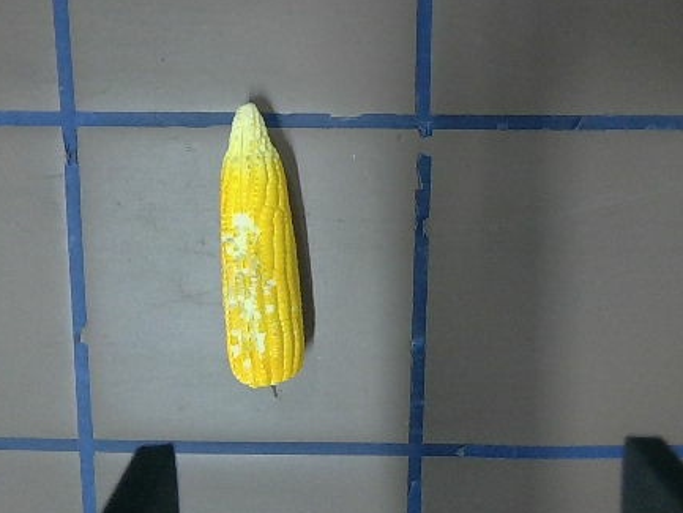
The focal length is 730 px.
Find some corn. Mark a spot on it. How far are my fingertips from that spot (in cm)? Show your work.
Where the fingertips would meet: pixel (393, 457), depth ≈ 16.0 cm
Corn: pixel (261, 286), depth ≈ 46.4 cm
Forward = object depth − fingertip depth = 46.4 − 16.0 = 30.4 cm
Right of the fingertips ≈ -6.1 cm
Down from the fingertips ≈ 0.0 cm
Straight-line distance = √(forward² + right² + down²) = √(30.4² + (-6.1)² + 0.0²) = 31.0 cm
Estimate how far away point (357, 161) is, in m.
0.494
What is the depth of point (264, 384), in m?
0.478
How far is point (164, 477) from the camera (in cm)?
13.6
